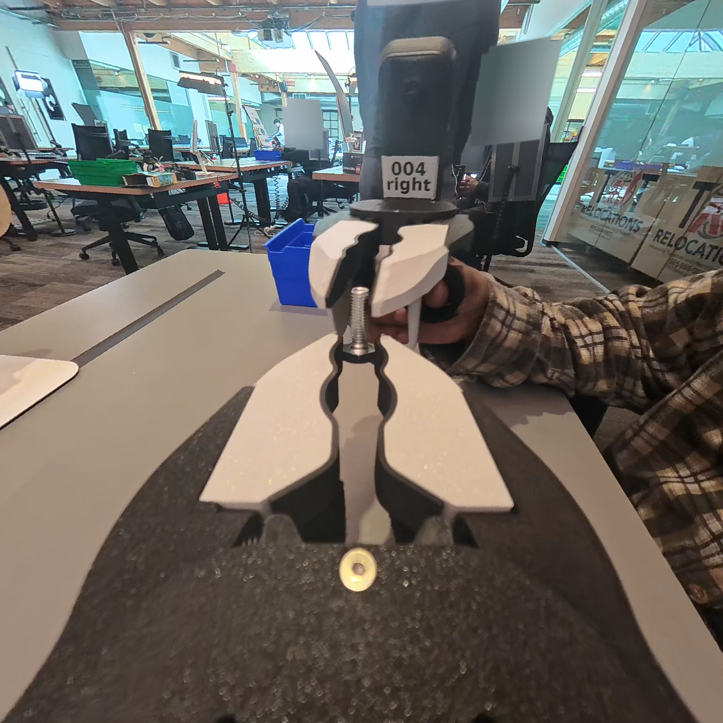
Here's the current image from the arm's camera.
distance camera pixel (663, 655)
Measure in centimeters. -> 17
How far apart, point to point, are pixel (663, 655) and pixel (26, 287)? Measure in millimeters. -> 3545
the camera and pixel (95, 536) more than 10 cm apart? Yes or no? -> Yes
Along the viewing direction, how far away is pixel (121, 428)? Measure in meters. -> 0.29
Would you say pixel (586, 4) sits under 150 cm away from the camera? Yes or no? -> No
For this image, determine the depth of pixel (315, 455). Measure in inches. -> 3
